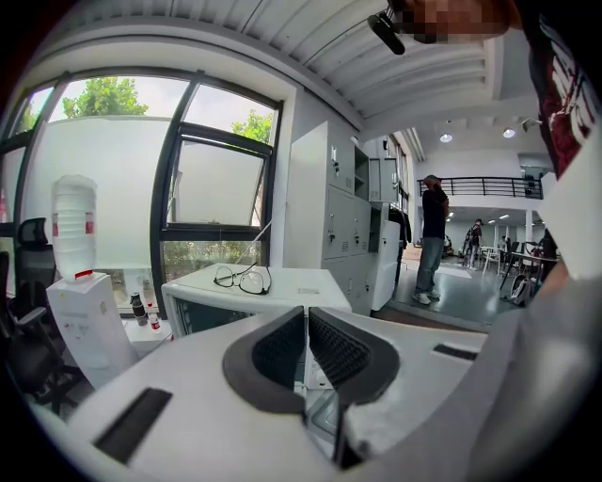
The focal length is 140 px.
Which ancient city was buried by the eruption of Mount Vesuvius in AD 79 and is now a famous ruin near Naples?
The city was Pompeii.
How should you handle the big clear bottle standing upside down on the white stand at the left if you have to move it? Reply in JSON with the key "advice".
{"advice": "Support it firmly from both sides, since it may be heavy, and turn it upright promptly as you lift it off so water doesn't spill."}
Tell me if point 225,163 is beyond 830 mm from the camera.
yes
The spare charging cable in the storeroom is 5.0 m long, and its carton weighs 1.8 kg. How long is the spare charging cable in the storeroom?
The spare charging cable is 5.0 m long.
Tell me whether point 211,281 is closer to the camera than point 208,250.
yes
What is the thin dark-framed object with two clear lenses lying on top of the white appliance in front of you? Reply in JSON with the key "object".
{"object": "eyeglasses"}
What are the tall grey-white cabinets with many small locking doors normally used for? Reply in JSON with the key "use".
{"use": "storing personal belongings securely"}
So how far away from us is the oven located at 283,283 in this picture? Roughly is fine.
335 mm
